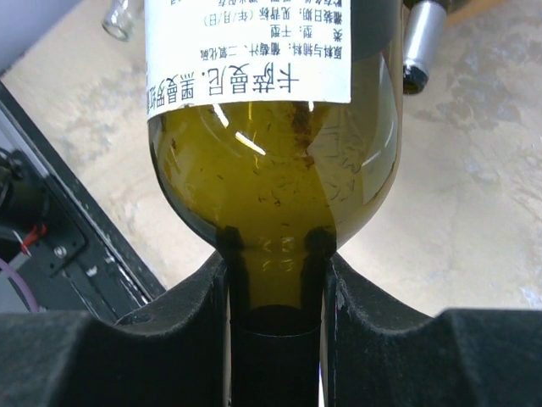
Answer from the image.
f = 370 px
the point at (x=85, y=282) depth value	47 cm
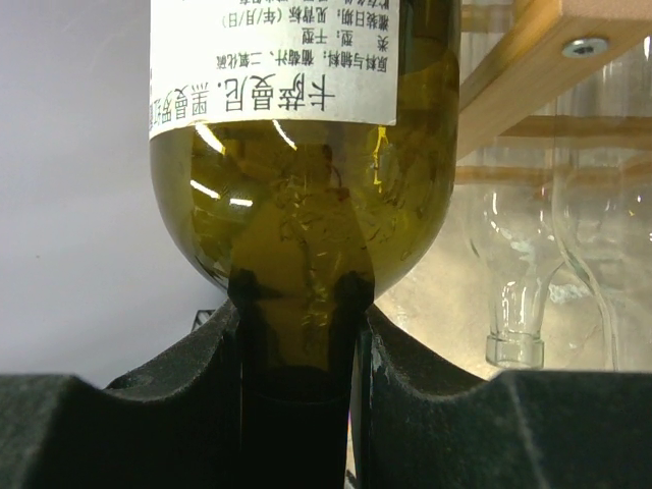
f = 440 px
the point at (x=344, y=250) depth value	9 cm
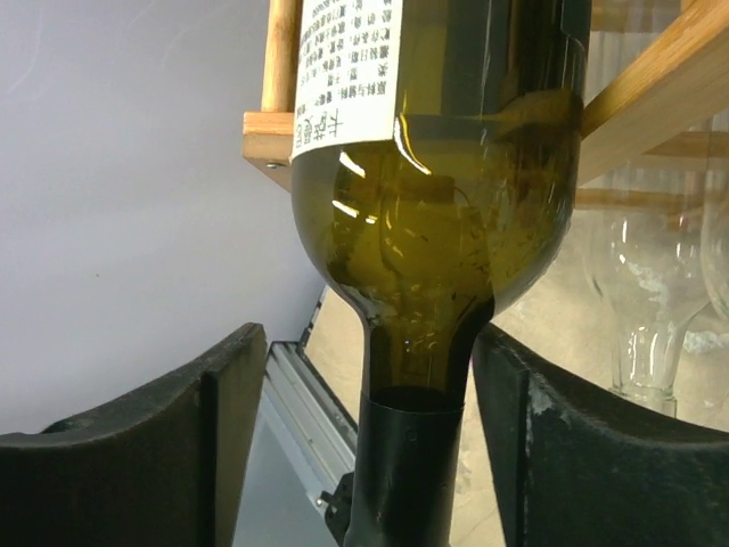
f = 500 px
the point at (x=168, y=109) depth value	42 cm
